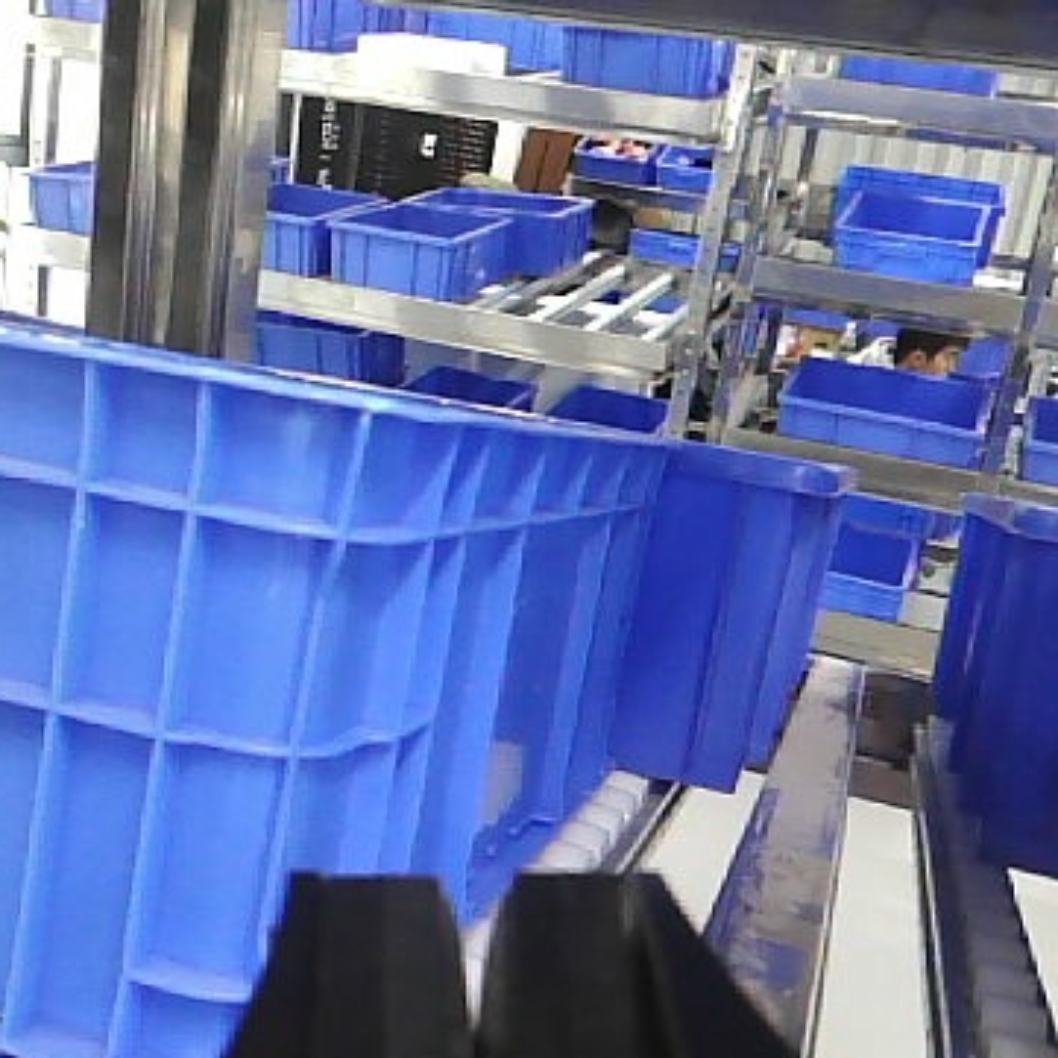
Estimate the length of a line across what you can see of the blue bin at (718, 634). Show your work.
Physical span ≈ 16.4 cm
Edge pixels: (682, 777), (764, 456)
Span in pixels = sqrt((764 - 682)^2 + (777 - 456)^2) = 331 px
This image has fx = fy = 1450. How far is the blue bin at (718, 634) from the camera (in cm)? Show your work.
Distance = focal length * physical span / span in pixels = 1450 * 16.4 / 331 = 71.8 cm
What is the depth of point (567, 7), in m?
1.06
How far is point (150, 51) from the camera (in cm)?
99.3
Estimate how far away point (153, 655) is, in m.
0.31
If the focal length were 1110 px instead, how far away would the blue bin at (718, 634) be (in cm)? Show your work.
Distance = focal length * physical span / span in pixels = 1110 * 16.4 / 331 = 55.0 cm
